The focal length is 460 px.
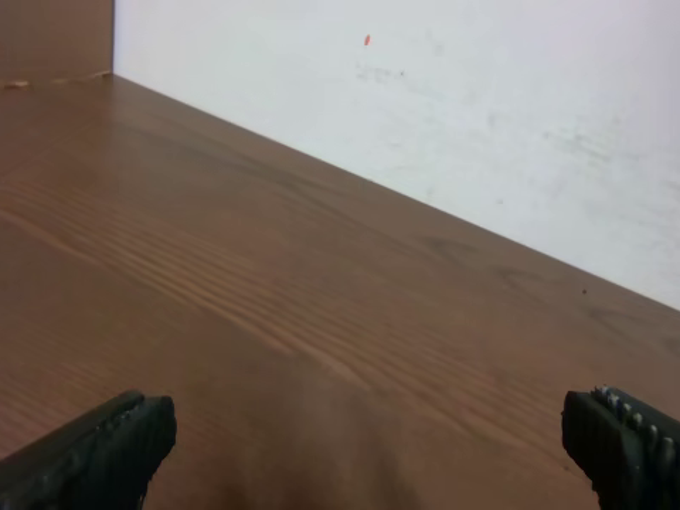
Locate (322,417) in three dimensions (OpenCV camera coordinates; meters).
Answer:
(-0.011, 0.104, 0.295)

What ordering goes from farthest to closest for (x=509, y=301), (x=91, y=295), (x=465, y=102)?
(x=465, y=102), (x=509, y=301), (x=91, y=295)

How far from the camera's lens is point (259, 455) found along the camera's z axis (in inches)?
10.37

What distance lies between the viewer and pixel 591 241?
0.57 m

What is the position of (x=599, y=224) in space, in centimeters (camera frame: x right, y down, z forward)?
(32.9, -3.9, 55.8)

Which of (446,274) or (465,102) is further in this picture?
(465,102)

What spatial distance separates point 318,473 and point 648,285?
20.58 inches

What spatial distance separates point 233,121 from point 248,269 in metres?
0.34

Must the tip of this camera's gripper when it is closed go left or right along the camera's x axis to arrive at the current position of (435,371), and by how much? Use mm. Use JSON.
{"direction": "right", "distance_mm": 69}

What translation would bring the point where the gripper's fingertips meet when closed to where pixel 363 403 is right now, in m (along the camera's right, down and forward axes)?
(0.011, 0.067, 0.217)

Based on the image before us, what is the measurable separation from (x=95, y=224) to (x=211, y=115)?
0.32 meters

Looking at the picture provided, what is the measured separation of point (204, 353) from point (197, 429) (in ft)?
0.19

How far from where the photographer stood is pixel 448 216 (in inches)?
23.89

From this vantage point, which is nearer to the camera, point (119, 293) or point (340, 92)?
point (119, 293)

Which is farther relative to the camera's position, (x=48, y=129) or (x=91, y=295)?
(x=48, y=129)

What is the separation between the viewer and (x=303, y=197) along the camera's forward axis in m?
0.53

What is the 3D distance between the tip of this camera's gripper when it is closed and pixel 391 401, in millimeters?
237

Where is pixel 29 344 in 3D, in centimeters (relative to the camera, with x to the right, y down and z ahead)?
(-18.4, 5.3, 28.4)

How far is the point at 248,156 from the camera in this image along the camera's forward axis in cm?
58.6

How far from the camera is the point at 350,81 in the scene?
0.59m

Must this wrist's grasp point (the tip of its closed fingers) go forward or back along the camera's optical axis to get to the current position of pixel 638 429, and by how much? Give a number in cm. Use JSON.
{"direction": "back", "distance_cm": 2.1}

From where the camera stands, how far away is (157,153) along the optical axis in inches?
20.64

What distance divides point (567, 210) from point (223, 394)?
475 mm

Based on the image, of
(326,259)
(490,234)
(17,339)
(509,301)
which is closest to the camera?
(17,339)

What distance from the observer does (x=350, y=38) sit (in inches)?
22.19

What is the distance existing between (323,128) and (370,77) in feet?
0.30

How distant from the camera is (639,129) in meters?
0.50
